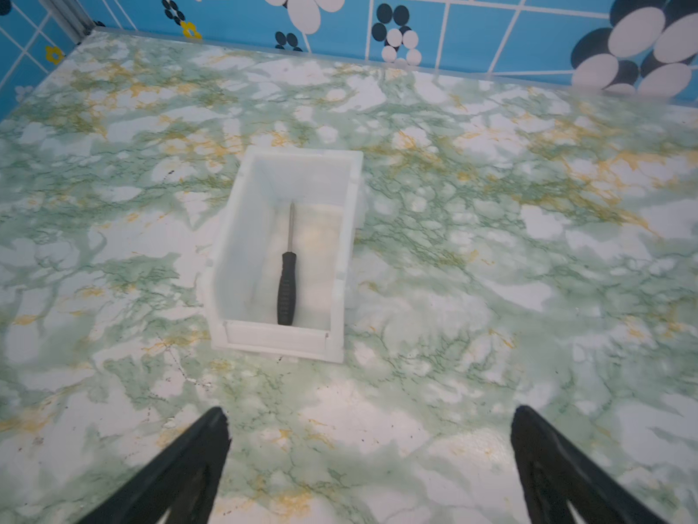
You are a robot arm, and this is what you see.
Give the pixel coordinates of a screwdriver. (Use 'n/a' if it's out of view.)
column 287, row 280
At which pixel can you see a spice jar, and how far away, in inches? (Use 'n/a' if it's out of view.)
n/a
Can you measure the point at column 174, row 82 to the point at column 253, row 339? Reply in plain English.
The point at column 174, row 82 and the point at column 253, row 339 are 17 inches apart.
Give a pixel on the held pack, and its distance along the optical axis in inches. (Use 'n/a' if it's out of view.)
n/a
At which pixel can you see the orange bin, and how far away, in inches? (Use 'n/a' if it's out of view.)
n/a
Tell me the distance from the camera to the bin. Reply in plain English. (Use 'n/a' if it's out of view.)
From the lens, the bin is about 10 inches away.
